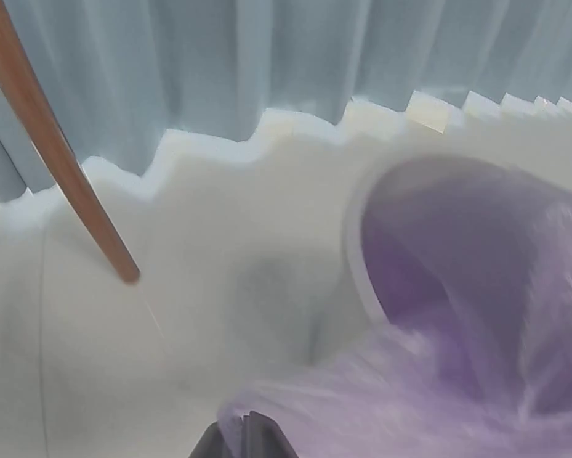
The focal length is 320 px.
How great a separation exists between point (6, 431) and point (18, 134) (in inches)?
16.67

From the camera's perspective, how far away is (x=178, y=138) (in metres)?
0.609

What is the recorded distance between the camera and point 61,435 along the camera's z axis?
0.869ft

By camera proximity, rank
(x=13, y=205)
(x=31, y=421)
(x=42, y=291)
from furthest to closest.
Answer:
(x=13, y=205) → (x=42, y=291) → (x=31, y=421)

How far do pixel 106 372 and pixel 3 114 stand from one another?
395 millimetres

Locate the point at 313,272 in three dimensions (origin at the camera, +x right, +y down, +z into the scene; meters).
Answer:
(0.040, 0.060, 0.448)

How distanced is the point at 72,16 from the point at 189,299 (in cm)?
40.5

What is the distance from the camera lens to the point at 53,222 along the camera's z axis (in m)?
0.457

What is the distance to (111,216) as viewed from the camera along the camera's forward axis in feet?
1.570

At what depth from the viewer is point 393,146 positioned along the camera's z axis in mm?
671

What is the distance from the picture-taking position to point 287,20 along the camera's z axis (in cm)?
51.2

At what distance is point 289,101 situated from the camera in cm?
63.8

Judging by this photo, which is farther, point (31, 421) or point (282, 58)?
point (282, 58)

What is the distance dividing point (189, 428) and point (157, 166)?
1.471 feet

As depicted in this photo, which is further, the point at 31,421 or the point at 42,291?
the point at 42,291

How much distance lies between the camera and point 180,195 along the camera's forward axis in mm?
519

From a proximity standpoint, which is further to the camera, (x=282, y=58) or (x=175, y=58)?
(x=282, y=58)

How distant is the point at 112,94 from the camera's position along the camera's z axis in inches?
15.04

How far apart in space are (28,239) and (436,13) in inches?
33.20

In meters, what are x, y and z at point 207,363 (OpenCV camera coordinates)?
(-0.090, 0.160, 0.351)

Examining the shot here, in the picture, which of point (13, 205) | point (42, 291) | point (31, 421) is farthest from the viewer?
point (13, 205)

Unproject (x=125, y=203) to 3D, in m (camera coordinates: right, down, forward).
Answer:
(-0.269, -0.047, 0.500)

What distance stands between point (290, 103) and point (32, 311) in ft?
1.959
